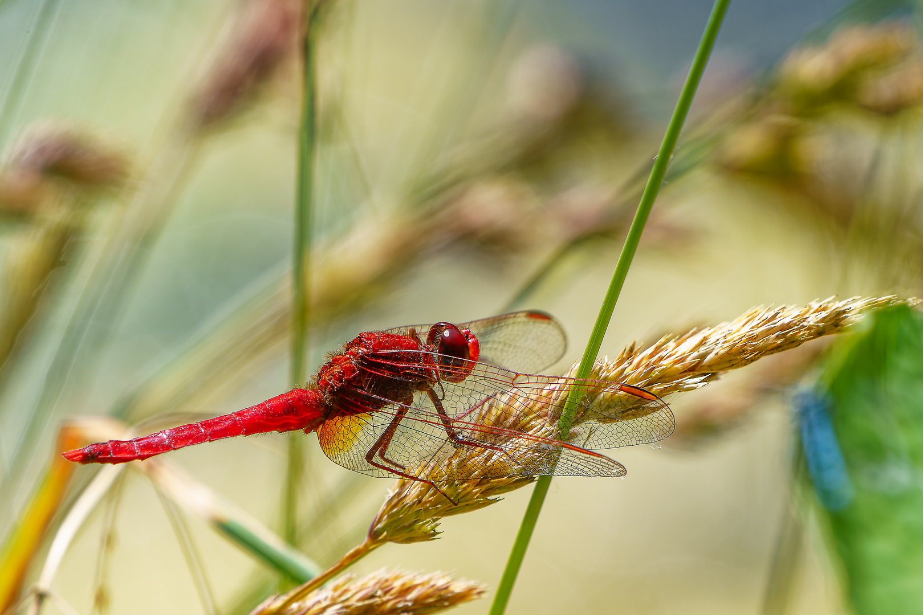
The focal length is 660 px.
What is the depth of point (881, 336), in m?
0.038
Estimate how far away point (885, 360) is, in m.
0.038
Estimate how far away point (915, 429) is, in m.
0.037
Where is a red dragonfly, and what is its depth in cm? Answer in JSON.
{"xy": [442, 409], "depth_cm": 6.0}
